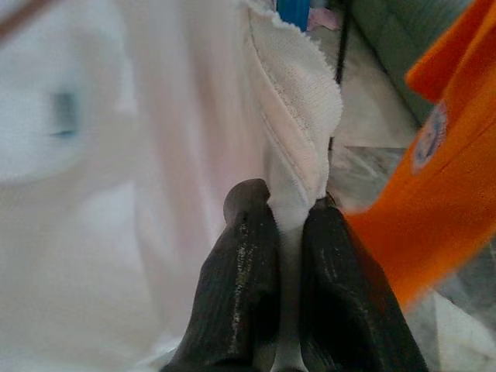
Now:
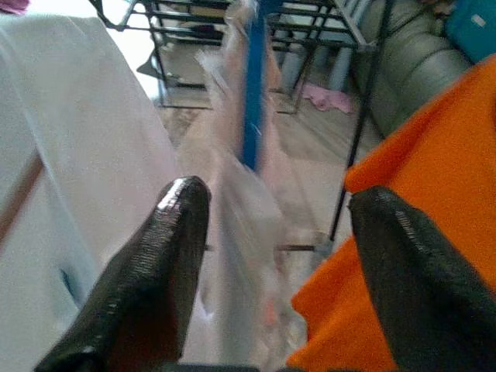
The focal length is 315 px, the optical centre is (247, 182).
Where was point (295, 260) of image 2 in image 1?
hidden
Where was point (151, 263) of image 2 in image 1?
on the gripper
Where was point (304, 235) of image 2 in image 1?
hidden
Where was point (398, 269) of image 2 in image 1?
on the gripper
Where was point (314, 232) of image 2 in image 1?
hidden
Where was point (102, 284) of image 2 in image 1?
on the gripper
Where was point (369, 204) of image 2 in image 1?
on the gripper
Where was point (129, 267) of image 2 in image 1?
on the gripper
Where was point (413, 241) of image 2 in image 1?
on the gripper
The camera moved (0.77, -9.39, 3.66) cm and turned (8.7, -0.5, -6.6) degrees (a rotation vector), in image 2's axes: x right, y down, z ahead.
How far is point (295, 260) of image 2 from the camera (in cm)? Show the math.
Same point in image 1: hidden, so can't triangulate
Depth ≈ 90.4 cm
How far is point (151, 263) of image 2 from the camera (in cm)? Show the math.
Same point in image 1: it moves with the camera, so can't triangulate
Depth ≈ 6.1 cm
